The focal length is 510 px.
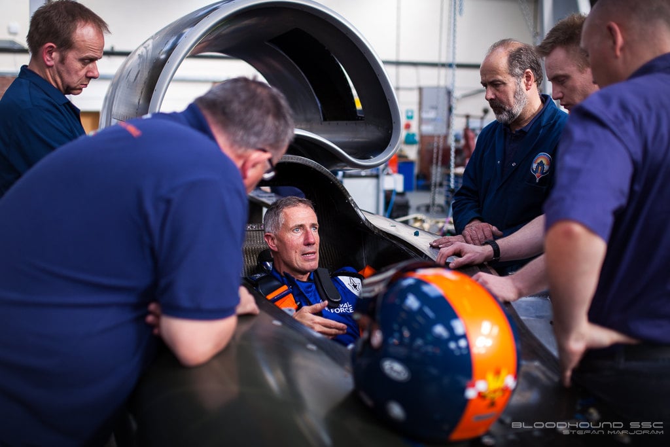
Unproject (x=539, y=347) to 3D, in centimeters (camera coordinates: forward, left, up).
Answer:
(158, -63, -38)

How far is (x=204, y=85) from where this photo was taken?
41.1ft

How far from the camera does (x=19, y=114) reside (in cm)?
224

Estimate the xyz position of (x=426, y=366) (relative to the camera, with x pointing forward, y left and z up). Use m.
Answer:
(1.06, -0.19, -0.29)

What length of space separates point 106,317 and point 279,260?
1543 mm

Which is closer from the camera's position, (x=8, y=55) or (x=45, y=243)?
(x=45, y=243)

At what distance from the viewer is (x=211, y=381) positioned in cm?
125

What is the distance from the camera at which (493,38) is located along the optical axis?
47.2 ft

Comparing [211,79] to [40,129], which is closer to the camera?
[40,129]

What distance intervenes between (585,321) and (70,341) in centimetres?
118

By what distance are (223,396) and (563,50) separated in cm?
212

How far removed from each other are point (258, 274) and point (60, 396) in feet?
4.78

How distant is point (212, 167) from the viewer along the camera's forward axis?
1164 millimetres

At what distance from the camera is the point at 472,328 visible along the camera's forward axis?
3.58 ft

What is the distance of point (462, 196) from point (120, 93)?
1.92m

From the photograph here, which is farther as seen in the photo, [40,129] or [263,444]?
[40,129]

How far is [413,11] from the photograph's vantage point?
13.9 m

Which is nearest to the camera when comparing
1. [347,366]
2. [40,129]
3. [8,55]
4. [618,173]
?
[618,173]

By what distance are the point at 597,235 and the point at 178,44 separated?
196 centimetres

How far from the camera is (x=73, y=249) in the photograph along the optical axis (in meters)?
1.17

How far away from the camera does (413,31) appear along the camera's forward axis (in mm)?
14031

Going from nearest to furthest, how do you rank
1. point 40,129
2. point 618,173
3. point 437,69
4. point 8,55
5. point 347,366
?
point 618,173, point 347,366, point 40,129, point 8,55, point 437,69

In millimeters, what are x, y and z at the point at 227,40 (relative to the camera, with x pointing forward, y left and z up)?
(2971, 623, 1061)
